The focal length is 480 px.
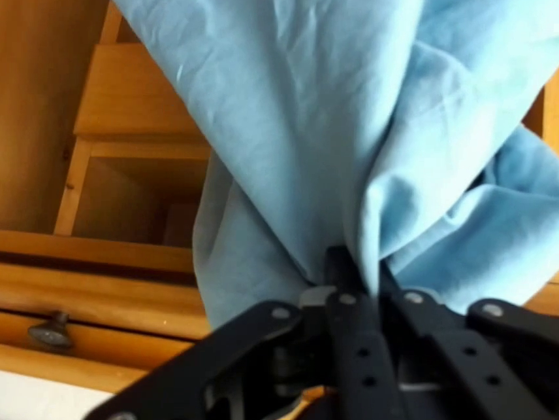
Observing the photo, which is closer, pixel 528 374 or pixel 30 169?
pixel 528 374

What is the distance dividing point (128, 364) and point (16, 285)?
8.2 centimetres

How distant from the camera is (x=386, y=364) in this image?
0.307 ft

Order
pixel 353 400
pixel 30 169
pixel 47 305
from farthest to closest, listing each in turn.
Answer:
1. pixel 30 169
2. pixel 47 305
3. pixel 353 400

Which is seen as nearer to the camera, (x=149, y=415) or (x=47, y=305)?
(x=149, y=415)

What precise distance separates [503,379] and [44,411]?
25.51 inches

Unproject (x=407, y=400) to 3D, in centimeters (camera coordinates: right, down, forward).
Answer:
(2.5, 3.7, 9.2)

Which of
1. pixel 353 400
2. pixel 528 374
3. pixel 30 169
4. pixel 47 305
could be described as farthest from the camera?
pixel 30 169

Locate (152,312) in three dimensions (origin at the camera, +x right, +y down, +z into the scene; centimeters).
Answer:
(-6.9, 5.6, 25.8)

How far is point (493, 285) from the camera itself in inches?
6.24

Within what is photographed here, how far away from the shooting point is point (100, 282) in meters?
0.271

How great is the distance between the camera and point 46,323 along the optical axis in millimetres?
283

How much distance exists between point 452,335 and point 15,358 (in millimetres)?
276

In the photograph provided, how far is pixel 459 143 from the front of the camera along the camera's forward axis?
0.146 metres

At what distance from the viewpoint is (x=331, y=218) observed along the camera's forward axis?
157mm

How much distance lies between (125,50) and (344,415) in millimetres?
383

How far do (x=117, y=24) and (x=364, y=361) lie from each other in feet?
1.348

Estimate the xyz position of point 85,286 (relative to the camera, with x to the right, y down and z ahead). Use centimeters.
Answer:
(-11.1, 4.4, 27.1)

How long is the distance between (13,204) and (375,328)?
1.157 feet

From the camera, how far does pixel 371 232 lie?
0.457 ft

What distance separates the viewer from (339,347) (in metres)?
0.098

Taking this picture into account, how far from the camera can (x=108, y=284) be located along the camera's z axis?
269mm

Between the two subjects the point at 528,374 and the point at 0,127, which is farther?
the point at 0,127
